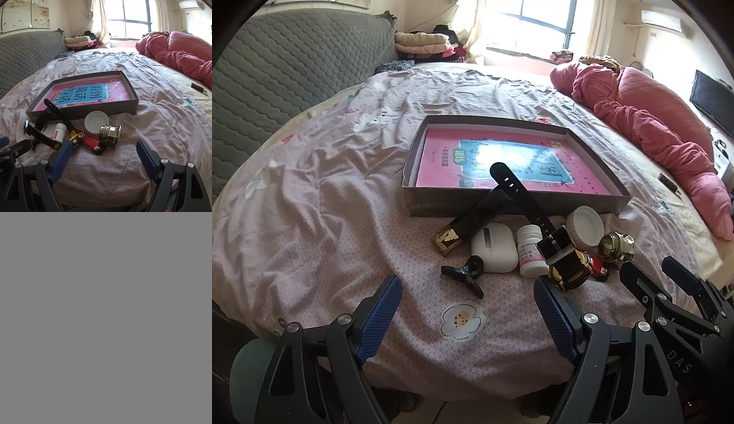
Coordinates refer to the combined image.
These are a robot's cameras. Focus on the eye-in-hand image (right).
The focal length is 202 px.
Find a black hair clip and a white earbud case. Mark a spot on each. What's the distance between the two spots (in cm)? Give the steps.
Black hair clip: at (465, 274), depth ≈ 16.0 cm
White earbud case: at (494, 250), depth ≈ 18.0 cm
Gap across the image ≈ 3.1 cm
Depth gap = 18.0 − 16.0 = 2.0 cm
Distance = √(gap across the image² + depth gap²) = √(3.1² + 2.0²) = 3.7 cm
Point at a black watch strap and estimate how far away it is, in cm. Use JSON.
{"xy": [515, 193], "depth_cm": 19.3}
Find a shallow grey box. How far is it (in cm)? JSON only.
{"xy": [440, 207], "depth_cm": 20.5}
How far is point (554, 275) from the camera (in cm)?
16.9
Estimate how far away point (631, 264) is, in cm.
11.3
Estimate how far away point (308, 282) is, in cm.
14.3
